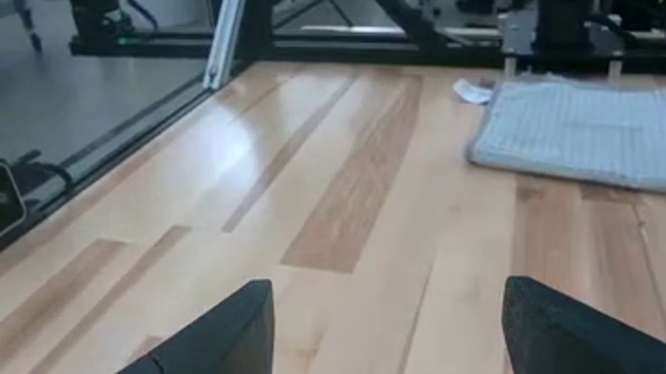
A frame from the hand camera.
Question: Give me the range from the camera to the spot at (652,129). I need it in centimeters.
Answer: Around 46.5 cm.

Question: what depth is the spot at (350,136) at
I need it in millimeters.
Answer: Close to 512 mm.

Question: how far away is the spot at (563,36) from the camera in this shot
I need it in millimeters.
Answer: It's roughly 626 mm from the lens.

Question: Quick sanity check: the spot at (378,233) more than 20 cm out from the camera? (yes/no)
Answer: yes

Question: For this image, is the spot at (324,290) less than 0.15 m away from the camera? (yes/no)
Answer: no

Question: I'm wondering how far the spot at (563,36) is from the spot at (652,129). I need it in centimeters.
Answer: 19.9 cm or so.

